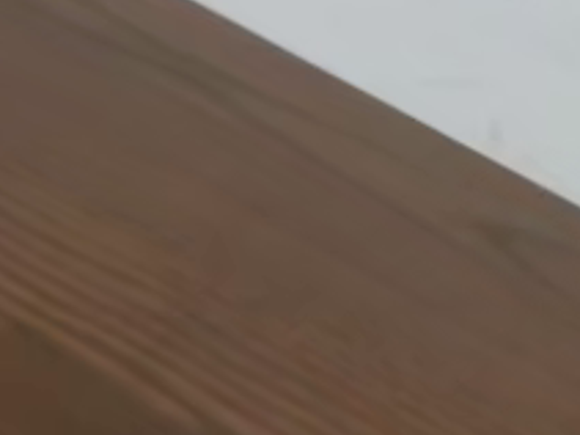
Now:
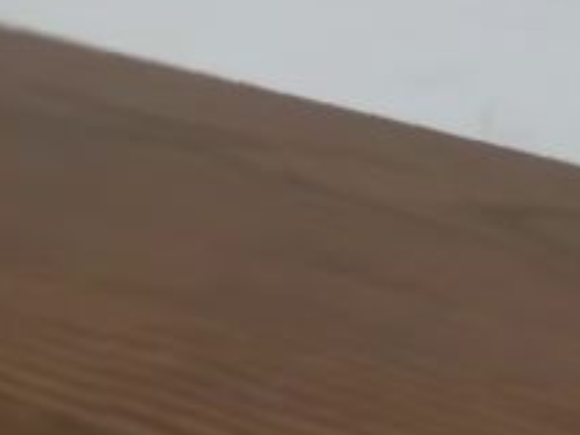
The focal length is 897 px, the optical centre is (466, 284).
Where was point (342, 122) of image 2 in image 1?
[353, 101]
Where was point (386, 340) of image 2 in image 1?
[362, 329]
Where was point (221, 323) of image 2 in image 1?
[204, 273]
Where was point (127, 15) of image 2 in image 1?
out of view
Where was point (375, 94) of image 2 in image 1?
[391, 83]
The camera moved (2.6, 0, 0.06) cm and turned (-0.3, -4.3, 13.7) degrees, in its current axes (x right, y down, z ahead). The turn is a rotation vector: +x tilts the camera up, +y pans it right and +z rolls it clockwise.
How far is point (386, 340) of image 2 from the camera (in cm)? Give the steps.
Match in image 1: (362, 329)
Lens distortion: small
Corrected for the turn = (362, 329) rotated by (0.3, 4.3, -13.7) degrees = (442, 339)
Parallax in x = 442 - 386 = 56 px
Pixels from centre = 442 - 466 = -24 px
Depth = (focal length * move right - pixels from centre * move ahead) / parallax = (897 * 2.6 - (-24) * 0.06) / 56 = (2332.2 - (-1.44)) / 56 = 2333.64 / 56 = 41.7 cm
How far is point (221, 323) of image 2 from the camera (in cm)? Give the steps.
Match in image 1: (204, 273)
Lens distortion: small
Corrected for the turn = (204, 273) rotated by (0.3, 4.3, -13.7) degrees = (279, 322)
Parallax in x = 279 - 221 = 58 px
Pixels from centre = 279 - 466 = -187 px
Depth = (focal length * move right - pixels from centre * move ahead) / parallax = (897 * 2.6 - (-187) * 0.06) / 58 = (2332.2 - (-11.22)) / 58 = 2343.42 / 58 = 40.4 cm
